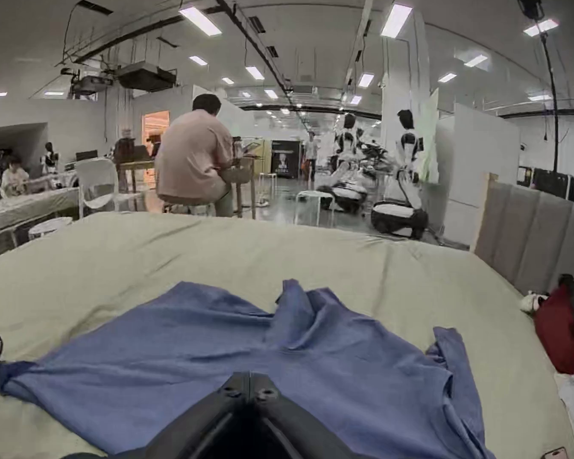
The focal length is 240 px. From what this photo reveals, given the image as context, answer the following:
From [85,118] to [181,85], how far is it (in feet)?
9.886

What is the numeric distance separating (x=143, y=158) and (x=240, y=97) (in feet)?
21.480

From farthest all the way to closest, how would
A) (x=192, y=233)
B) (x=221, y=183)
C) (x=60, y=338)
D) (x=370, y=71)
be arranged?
(x=370, y=71)
(x=221, y=183)
(x=192, y=233)
(x=60, y=338)

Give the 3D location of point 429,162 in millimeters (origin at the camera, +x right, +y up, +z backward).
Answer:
(2023, 999, -3075)

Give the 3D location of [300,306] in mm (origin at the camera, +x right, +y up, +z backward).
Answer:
(23, -125, -387)

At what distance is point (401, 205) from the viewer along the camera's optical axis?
2868 millimetres

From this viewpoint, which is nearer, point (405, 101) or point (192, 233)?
point (192, 233)

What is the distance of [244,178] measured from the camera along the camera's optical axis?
1.863 meters

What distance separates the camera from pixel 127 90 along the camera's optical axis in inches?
226.58

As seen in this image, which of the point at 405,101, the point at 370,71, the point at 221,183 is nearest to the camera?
the point at 221,183

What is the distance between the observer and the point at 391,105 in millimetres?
4985

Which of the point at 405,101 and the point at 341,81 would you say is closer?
the point at 405,101

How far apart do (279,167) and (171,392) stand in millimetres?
7616

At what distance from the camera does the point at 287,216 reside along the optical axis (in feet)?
10.982

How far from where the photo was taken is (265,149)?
7.293 meters

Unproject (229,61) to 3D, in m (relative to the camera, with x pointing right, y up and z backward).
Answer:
(-1.519, 5.215, -6.276)

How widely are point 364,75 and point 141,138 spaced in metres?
6.836

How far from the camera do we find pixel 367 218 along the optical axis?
11.513 feet

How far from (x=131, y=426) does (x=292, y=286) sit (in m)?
0.335

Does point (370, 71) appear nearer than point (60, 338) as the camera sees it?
No

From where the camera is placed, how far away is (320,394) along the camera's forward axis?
253 mm

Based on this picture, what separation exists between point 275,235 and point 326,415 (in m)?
0.662

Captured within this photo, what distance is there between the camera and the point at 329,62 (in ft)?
22.038
